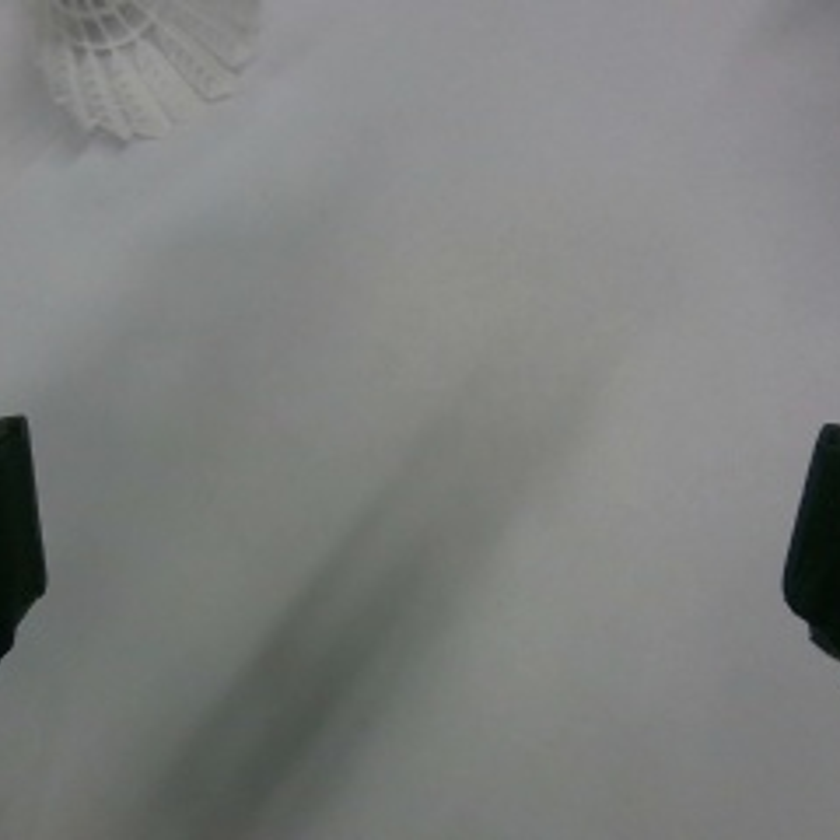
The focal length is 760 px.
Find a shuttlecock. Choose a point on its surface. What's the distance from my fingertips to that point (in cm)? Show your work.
Where the fingertips would meet: at (408, 470), depth ≈ 11.4 cm
Shuttlecock: at (141, 61), depth ≈ 22.9 cm
Ahead = object depth − fingertip depth = 22.9 − 11.4 = 11.5 cm
Right of the fingertips ≈ -7.1 cm
Down from the fingertips ≈ -11.6 cm
Total distance = √(ahead² + right² + down²) = √(11.5² + (-7.1)² + (-11.6)²) = 17.8 cm
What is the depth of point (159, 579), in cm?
19.2
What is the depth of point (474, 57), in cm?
23.5
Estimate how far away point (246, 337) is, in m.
0.21
